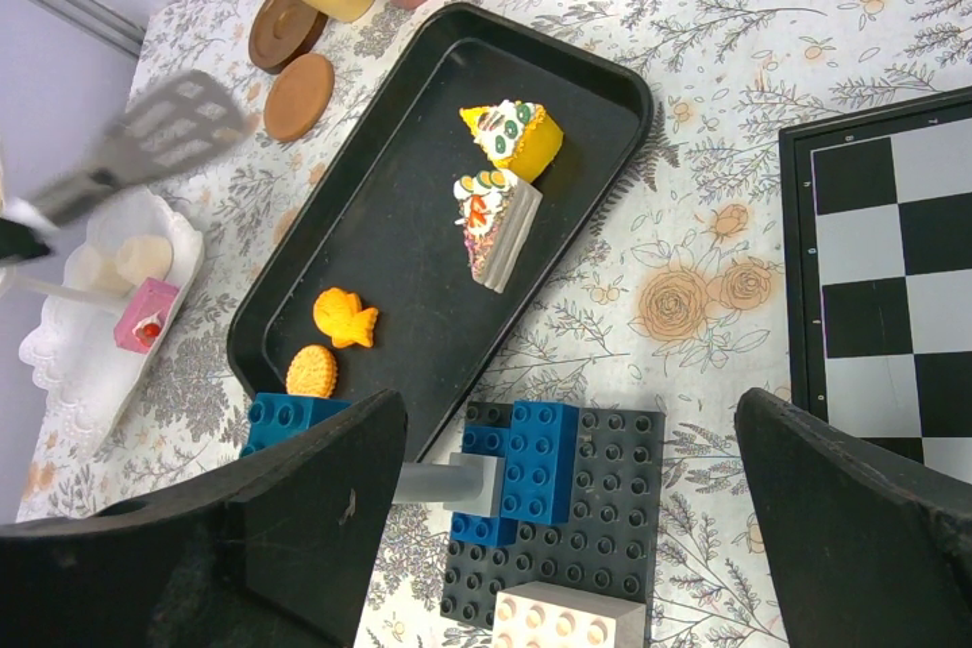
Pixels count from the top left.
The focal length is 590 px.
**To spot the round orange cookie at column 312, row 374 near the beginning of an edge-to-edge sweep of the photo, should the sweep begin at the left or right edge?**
Left

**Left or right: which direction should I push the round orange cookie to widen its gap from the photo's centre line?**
Left

